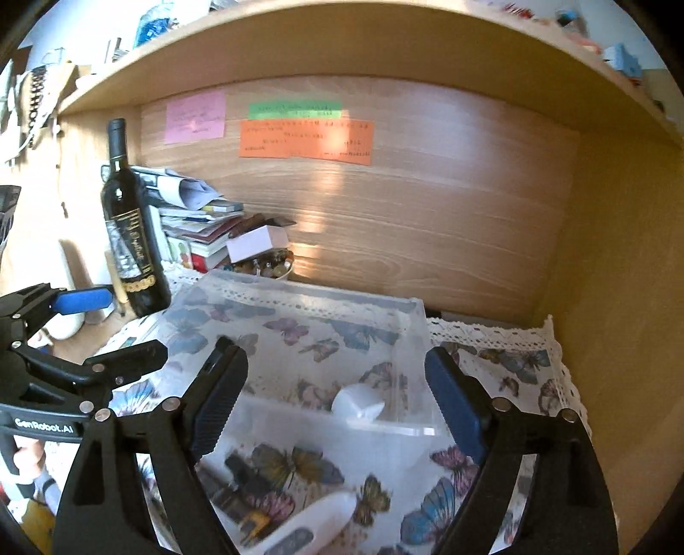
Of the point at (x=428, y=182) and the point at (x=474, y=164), the point at (x=428, y=182) is lower.
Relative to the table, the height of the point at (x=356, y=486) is 0.0 centimetres.
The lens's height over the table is 22.5 centimetres.
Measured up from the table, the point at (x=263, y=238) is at 8.3 centimetres.
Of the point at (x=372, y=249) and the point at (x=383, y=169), the point at (x=383, y=169) is higher.
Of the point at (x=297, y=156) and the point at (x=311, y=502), the point at (x=311, y=502) is lower.
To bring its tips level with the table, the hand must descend 12.5 centimetres.
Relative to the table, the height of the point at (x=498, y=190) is 19.0 centimetres.
